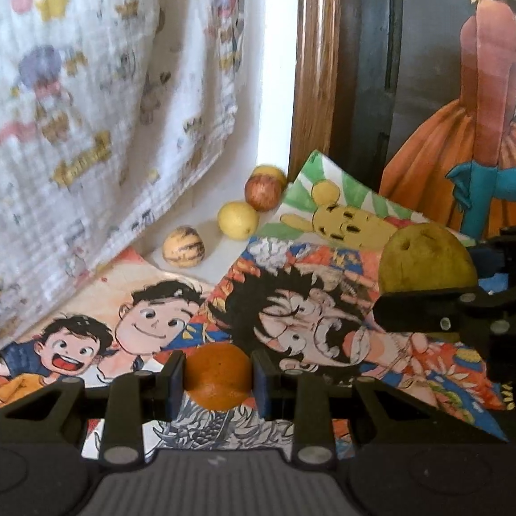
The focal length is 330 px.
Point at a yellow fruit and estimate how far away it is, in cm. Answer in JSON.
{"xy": [238, 219], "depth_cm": 45.9}
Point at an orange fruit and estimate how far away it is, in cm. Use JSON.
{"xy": [219, 370], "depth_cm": 13.8}
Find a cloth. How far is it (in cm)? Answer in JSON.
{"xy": [38, 113], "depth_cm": 21.0}
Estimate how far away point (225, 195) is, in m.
0.57
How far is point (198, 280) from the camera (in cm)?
40.7
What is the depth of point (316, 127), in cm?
54.8
